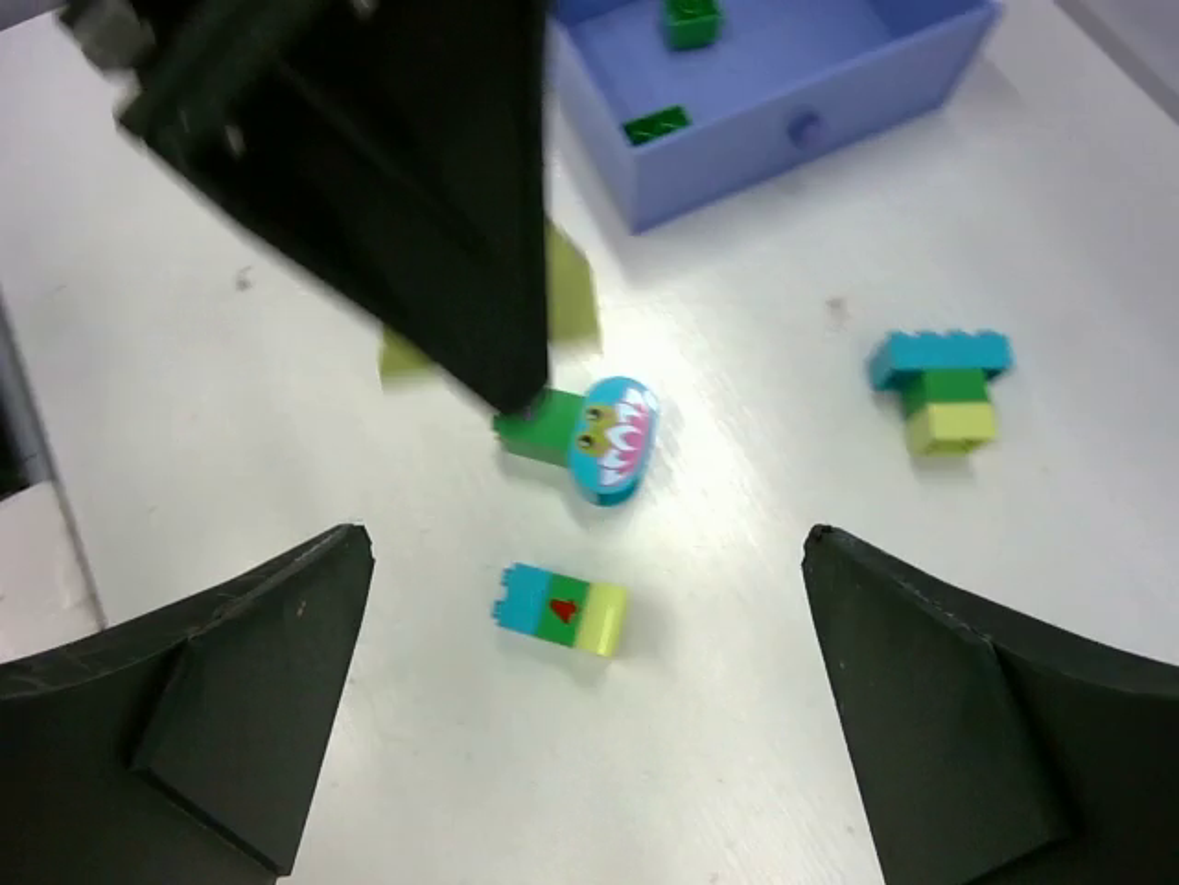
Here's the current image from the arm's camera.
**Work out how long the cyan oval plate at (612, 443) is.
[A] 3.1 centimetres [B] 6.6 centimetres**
B

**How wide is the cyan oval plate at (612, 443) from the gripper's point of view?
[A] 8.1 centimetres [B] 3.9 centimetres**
B

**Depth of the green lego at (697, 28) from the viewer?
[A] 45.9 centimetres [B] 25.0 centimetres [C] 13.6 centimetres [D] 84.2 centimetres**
A

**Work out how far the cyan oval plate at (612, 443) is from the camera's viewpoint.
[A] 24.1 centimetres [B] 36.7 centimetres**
B

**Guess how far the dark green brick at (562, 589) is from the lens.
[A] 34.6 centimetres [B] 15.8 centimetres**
A

